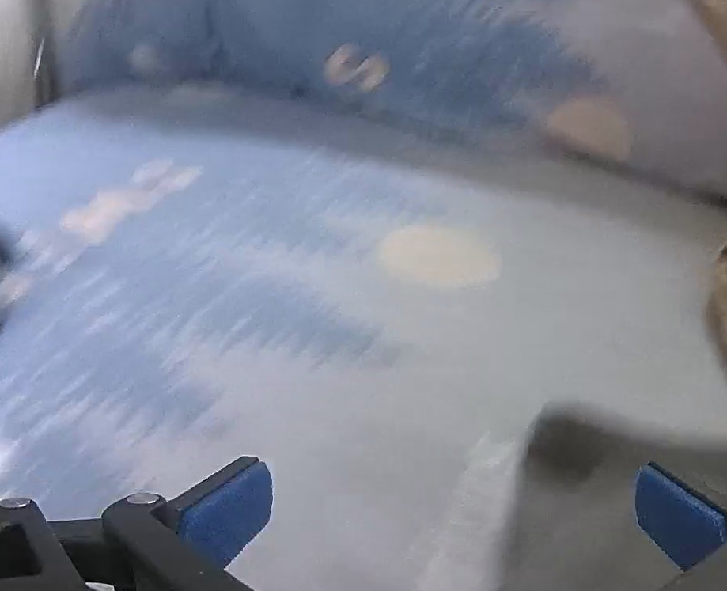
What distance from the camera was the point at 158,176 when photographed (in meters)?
0.452

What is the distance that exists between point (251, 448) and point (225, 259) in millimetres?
152

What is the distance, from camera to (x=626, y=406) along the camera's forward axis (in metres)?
0.261

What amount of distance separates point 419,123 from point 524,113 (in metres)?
0.103

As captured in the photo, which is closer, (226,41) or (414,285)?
(414,285)

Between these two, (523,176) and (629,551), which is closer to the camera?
(629,551)

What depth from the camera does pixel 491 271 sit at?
355 mm

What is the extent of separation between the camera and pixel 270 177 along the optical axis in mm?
454

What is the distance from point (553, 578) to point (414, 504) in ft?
0.192

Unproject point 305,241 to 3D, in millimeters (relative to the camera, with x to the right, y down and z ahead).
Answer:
(-37, -34, 374)

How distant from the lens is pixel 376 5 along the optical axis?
51.5 centimetres

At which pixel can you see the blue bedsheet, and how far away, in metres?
(202,340), 0.287 metres

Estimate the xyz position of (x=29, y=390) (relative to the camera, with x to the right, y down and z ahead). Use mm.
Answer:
(-161, 42, 248)

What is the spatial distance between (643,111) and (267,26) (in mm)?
376

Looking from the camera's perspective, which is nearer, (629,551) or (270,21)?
(629,551)

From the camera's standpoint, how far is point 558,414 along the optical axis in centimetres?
25.0

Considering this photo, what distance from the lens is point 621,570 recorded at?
0.569 feet

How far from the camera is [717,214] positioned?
449mm
